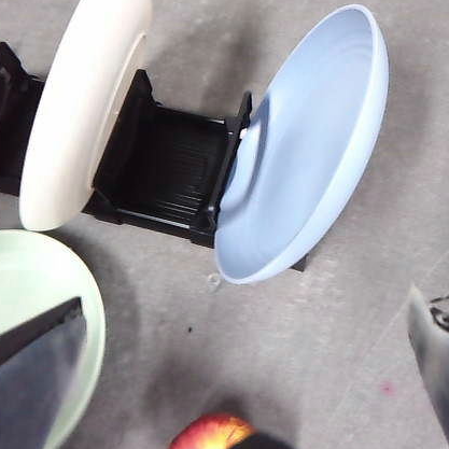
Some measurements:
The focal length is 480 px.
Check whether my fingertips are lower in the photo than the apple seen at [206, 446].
no

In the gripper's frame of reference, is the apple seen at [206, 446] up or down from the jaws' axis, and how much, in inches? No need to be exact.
7 down

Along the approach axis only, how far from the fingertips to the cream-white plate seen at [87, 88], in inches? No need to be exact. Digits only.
6

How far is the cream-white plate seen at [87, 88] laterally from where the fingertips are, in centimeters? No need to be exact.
9 left

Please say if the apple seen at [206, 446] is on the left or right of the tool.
left

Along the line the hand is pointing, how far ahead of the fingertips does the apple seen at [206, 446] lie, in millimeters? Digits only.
119

